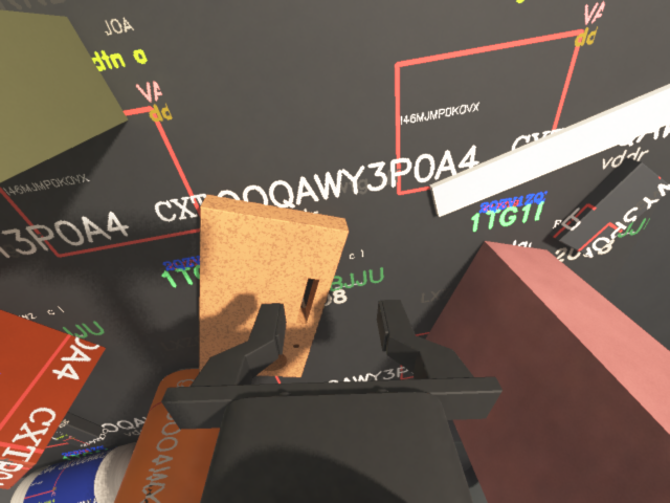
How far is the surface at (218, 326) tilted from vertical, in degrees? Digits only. 90
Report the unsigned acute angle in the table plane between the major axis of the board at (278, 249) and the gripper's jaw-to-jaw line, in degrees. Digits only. 75
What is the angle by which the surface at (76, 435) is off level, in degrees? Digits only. 1
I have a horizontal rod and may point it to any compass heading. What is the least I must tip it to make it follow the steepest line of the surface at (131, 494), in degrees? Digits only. 90
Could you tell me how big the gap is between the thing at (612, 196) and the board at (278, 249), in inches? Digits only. 5.9
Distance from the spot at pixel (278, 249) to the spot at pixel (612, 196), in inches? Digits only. 8.4
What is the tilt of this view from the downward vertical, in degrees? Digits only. 36
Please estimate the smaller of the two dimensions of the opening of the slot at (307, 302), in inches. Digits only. 0.3
